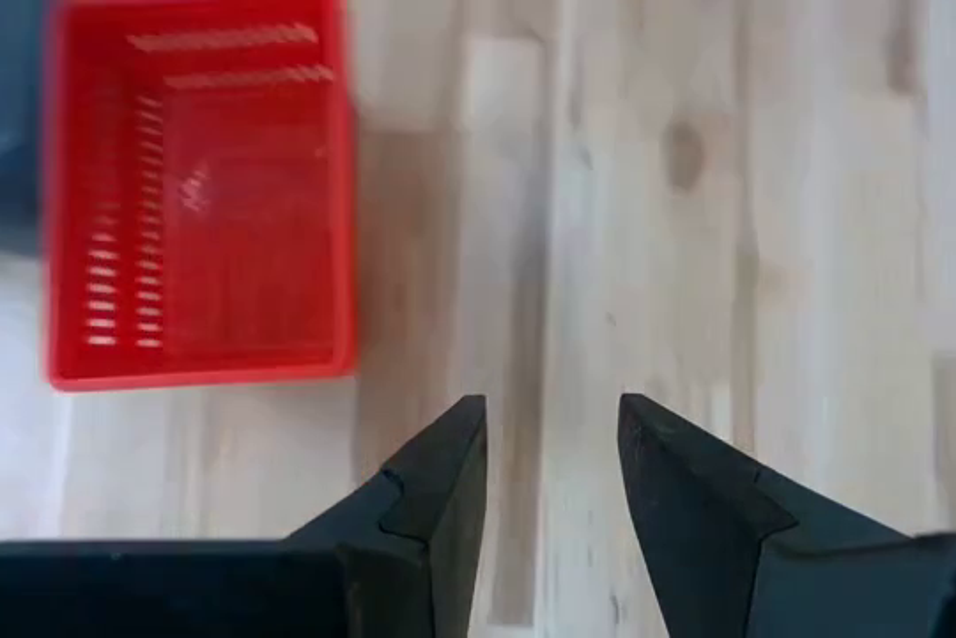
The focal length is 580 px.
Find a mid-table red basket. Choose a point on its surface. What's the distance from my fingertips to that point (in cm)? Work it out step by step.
Where the fingertips would meet: pixel (560, 424), depth ≈ 11.0 cm
Mid-table red basket: pixel (202, 195), depth ≈ 27.0 cm
Ahead = object depth − fingertip depth = 27.0 − 11.0 = 16.0 cm
Right of the fingertips ≈ -15.4 cm
Down from the fingertips ≈ -8.0 cm
Distance = √(ahead² + right² + down²) = √(16.0² + (-15.4)² + (-8.0)²) = 23.6 cm
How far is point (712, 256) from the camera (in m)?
0.269
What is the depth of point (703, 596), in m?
0.072
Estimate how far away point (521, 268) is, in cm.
26.9
